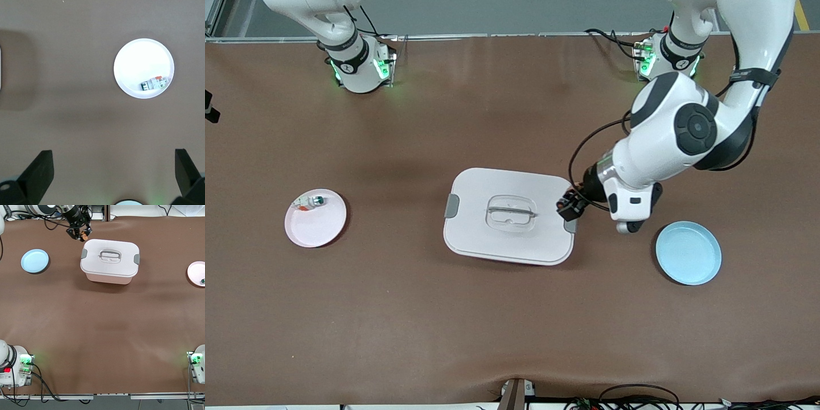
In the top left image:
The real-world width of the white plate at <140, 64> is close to 187 mm.
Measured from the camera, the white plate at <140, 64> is 644 mm away.
